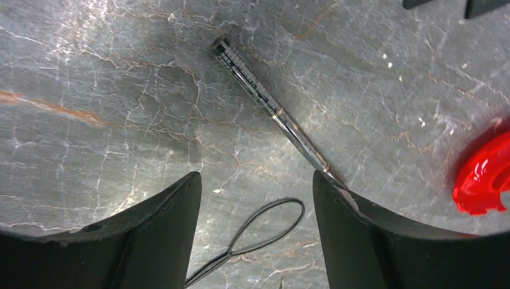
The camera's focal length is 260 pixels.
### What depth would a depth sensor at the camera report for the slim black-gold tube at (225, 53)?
About 122 millimeters

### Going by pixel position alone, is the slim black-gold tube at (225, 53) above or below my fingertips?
Above

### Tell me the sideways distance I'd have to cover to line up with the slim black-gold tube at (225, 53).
13 millimeters left

